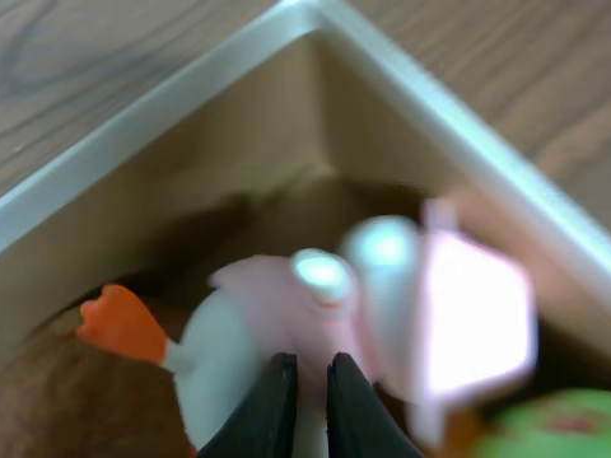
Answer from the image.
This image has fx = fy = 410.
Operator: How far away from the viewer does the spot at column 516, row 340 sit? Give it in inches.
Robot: 3.6 in
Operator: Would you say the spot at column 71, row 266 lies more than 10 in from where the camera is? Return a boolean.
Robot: false
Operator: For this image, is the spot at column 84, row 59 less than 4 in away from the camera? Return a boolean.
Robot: false
